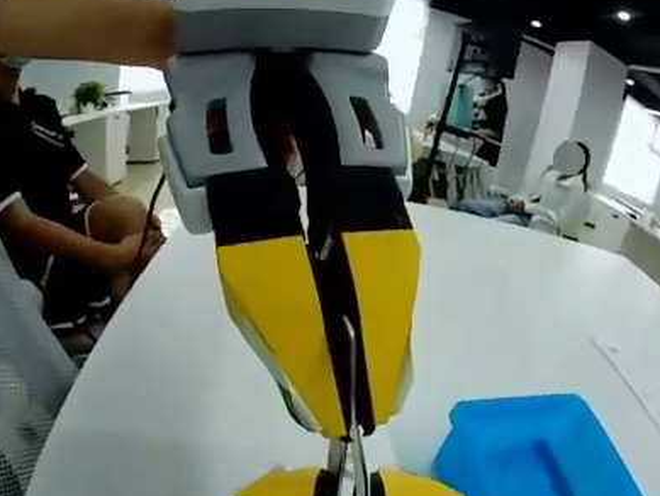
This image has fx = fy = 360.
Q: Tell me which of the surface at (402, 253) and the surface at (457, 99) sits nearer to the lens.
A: the surface at (402, 253)
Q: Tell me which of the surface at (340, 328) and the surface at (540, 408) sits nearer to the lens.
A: the surface at (340, 328)
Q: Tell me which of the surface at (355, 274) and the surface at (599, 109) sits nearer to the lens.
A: the surface at (355, 274)
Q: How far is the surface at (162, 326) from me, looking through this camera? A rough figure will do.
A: 289mm
